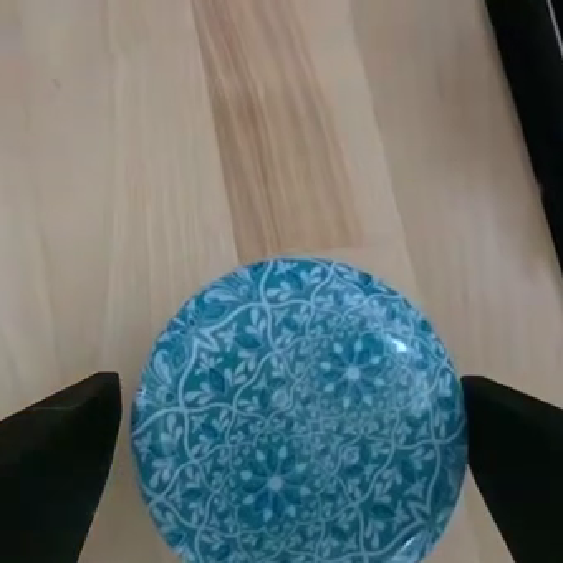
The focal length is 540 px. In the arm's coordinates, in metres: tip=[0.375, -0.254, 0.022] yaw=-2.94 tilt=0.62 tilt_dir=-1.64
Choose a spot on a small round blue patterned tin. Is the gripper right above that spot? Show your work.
Small round blue patterned tin: at (300, 433)
Where the gripper would land: (286, 397)
Error right in the image ≈ 0.000 m
Error up in the image ≈ -0.007 m
Image right, in the arm's axes = (cos(yaw), sin(yaw)) = (cos(-2.94), sin(-2.94)) = (-0.980, -0.200)
Image up, in the arm's axes = (-sin(yaw), cos(yaw)) = (0.200, -0.980)
Move = error right × image right + error up × image up = 0.000 × (-0.980, -0.200) + (-0.007) × (0.200, -0.980) = (-0.001, 0.007) m
Goal = tip + move = (0.375, -0.254) + (-0.001, 0.007) = (0.374, -0.247) m
Length of the move = √((-0.001)² + 0.007²) = 0.007 m
Lined up (within 0.02 m)? 0.007 < 0.02, so yes
